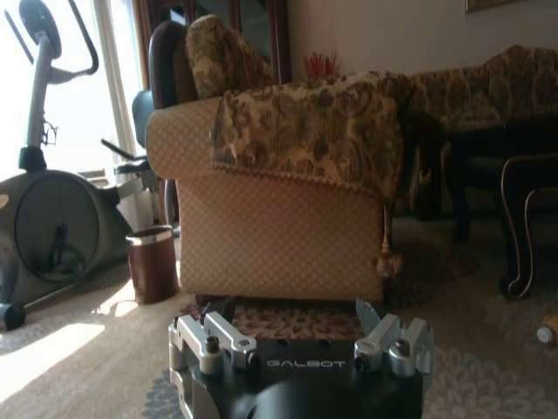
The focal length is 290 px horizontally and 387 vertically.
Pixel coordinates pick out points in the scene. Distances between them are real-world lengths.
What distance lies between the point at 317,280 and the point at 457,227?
112.0 centimetres

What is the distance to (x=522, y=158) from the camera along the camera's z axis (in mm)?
977

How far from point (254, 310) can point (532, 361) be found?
88.6 cm

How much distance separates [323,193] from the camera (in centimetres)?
105.1

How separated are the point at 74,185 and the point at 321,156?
1.530 m

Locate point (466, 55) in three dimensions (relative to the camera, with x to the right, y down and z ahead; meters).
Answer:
(1.757, -1.142, 2.686)

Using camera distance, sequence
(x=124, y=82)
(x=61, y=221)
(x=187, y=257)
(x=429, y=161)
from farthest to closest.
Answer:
(x=124, y=82), (x=429, y=161), (x=61, y=221), (x=187, y=257)

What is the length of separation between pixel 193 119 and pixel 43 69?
118.7 centimetres

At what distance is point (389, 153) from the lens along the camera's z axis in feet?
2.727

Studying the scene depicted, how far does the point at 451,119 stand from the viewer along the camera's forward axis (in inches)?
99.14

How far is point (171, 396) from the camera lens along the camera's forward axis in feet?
2.562

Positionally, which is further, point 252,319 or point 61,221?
point 61,221

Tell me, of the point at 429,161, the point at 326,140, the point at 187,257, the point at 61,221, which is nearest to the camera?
the point at 326,140

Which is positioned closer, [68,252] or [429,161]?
[68,252]

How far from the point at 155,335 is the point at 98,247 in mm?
966

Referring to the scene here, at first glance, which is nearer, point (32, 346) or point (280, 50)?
point (32, 346)

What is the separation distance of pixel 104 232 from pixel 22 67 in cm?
143.1

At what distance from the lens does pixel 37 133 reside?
1.497 m

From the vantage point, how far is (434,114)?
8.331ft

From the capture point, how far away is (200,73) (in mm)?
1100

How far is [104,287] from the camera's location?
5.161 feet

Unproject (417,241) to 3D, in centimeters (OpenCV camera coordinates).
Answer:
(82.5, 12.4, 173.0)

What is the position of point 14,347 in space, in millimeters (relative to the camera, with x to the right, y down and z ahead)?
(-1054, 392, 1107)
